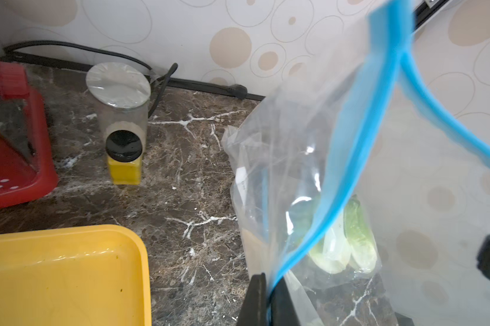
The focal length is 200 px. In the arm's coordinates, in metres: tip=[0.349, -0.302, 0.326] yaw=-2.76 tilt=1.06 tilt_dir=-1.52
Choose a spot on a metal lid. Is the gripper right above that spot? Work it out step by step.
Metal lid: at (118, 84)
Where the gripper would land: (171, 288)
Offset right in the picture ≈ -0.133 m
Offset up in the picture ≈ 0.218 m
Picture right, in the arm's axes = (cos(yaw), sin(yaw)) = (cos(-2.76), sin(-2.76)) = (-0.928, -0.372)
Picture up, in the arm's axes = (-sin(yaw), cos(yaw)) = (0.372, -0.928)
Move = offset right × picture right + offset up × picture up = -0.133 × (-0.928, -0.372) + 0.218 × (0.372, -0.928) = (0.205, -0.153) m
New position = tip + move = (0.349, -0.302) + (0.205, -0.153) = (0.554, -0.455) m
Length of the move = √(0.205² + (-0.153)²) = 0.256 m
Lined up (within 0.02 m)? 0.256 ≥ 0.02, so no
